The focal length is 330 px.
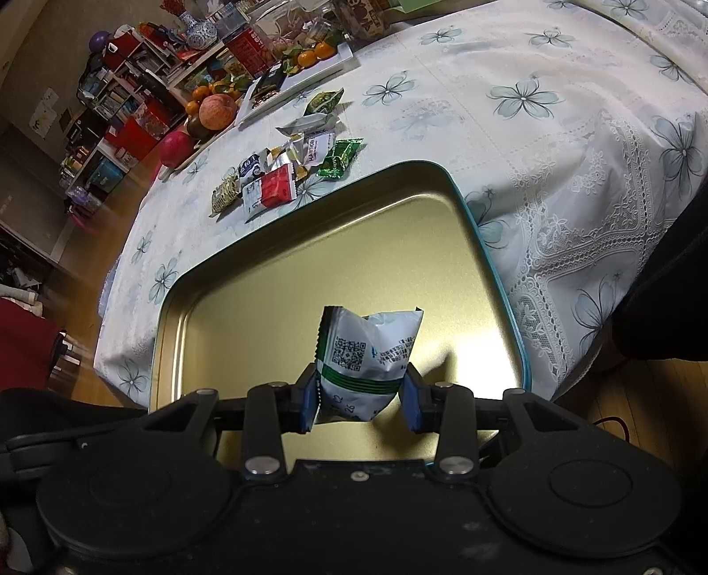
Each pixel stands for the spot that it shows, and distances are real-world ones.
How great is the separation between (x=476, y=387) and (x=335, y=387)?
9.9cm

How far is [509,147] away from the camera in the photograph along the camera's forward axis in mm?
249

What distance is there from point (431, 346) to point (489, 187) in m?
0.135

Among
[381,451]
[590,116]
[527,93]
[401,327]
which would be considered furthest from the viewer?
[527,93]

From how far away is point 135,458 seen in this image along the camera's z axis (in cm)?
4.9

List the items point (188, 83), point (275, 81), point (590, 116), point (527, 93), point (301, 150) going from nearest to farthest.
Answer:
1. point (590, 116)
2. point (527, 93)
3. point (301, 150)
4. point (275, 81)
5. point (188, 83)

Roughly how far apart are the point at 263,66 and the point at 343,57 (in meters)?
0.291

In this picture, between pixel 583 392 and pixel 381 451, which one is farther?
pixel 583 392

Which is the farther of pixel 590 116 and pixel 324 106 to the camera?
pixel 324 106

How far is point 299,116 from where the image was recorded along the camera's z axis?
1.481 feet

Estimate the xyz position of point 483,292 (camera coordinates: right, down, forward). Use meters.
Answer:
(0.077, 0.001, 0.201)

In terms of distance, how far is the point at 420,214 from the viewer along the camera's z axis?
25.3 centimetres

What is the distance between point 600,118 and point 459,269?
18.7 cm

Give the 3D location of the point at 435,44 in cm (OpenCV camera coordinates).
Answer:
(11.3, -38.1, 40.0)

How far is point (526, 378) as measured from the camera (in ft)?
0.459

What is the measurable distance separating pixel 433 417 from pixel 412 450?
10.4cm

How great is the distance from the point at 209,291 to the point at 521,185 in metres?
0.322

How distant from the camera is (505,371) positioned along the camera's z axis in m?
0.173

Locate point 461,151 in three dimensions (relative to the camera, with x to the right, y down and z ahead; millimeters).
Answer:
(90, -125, 271)

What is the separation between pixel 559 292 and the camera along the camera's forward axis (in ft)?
0.698

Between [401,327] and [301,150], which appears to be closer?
[401,327]

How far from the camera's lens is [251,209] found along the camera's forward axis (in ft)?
1.191

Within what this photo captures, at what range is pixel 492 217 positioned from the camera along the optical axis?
0.825 ft
